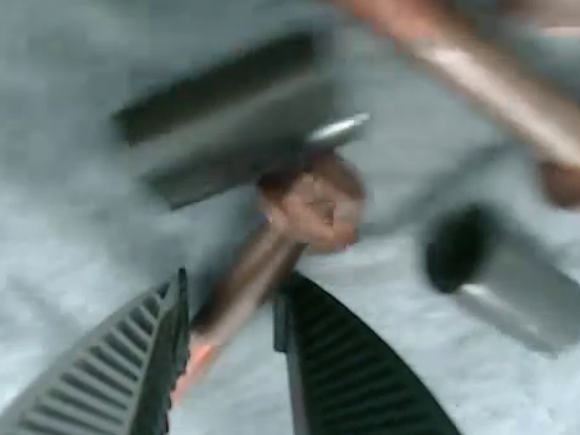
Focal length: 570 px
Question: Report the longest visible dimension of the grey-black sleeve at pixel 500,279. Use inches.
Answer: 1.7 inches.

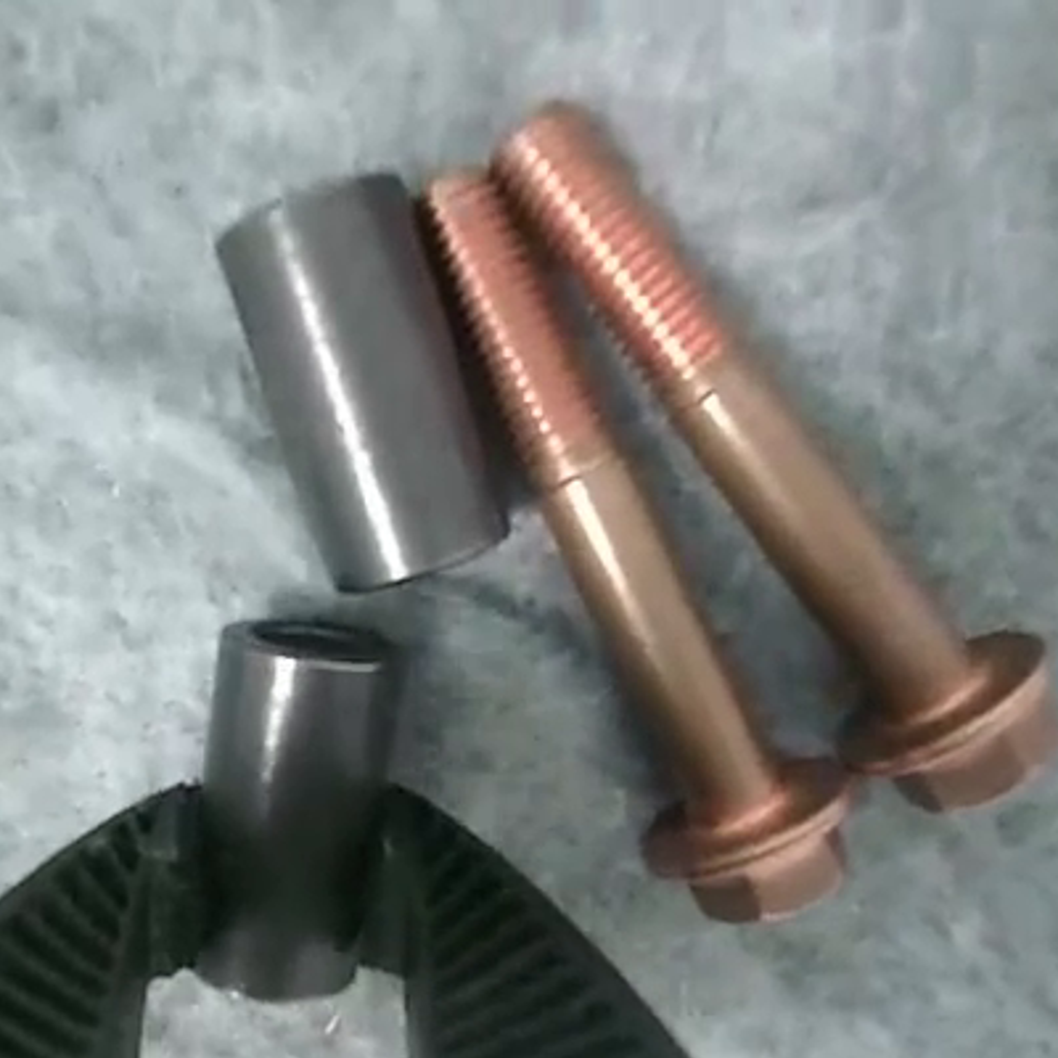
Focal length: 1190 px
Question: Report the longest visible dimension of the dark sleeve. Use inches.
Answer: 1.5 inches.

